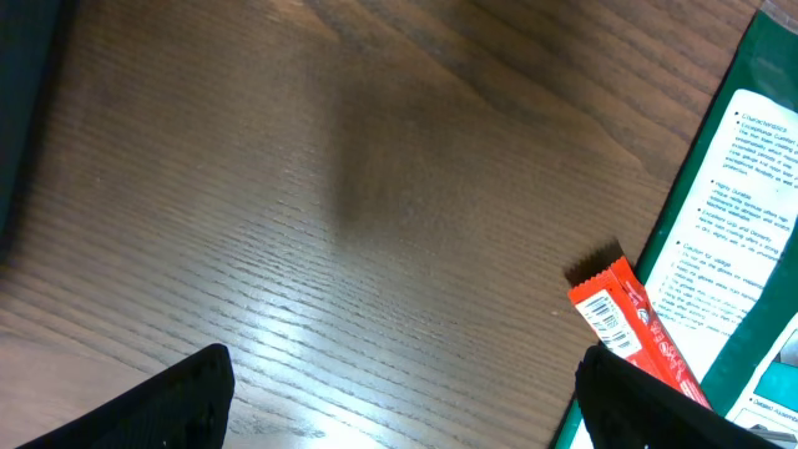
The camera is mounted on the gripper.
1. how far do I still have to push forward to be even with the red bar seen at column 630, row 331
The red bar seen at column 630, row 331 is 7.7 cm ahead.
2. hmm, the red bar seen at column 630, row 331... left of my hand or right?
Looks like right.
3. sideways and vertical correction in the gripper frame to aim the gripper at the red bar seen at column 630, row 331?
The gripper should go 10.7 cm to the right and 5.5 cm down.
